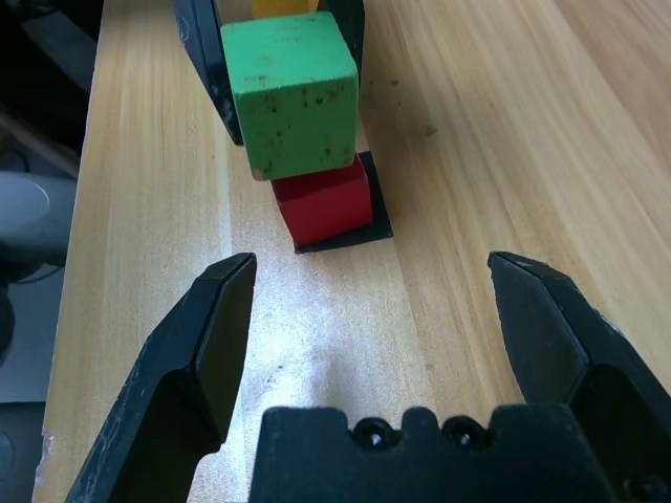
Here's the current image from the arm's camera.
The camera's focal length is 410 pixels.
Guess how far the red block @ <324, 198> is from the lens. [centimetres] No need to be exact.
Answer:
17 cm.
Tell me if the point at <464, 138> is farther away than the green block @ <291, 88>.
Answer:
Yes
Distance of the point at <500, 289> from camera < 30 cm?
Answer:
Yes
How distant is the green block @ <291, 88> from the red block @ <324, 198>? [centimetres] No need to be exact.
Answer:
roughly 5 cm
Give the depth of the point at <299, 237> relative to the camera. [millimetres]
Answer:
It's about 189 mm away.
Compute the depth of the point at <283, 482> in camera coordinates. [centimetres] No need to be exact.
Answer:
The point at <283, 482> sits about 5 cm away.
